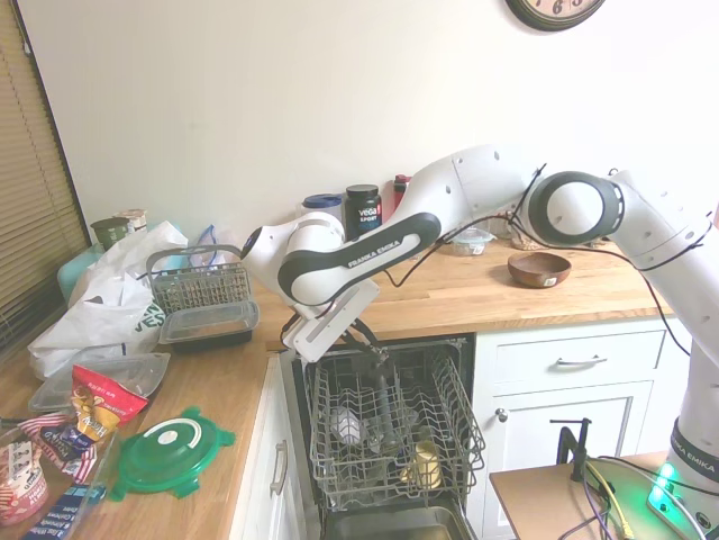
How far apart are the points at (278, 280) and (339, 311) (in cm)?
14.9
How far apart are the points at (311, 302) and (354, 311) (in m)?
0.20
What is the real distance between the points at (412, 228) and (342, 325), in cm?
30.5
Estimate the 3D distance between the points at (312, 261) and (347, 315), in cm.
23.7
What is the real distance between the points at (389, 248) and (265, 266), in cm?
22.9
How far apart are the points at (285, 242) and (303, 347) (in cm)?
21.6
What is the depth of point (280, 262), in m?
0.76
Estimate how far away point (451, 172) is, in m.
0.65
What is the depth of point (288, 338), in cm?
85.3
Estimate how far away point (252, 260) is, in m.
0.76
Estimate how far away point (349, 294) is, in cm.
86.5
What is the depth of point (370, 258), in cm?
66.1
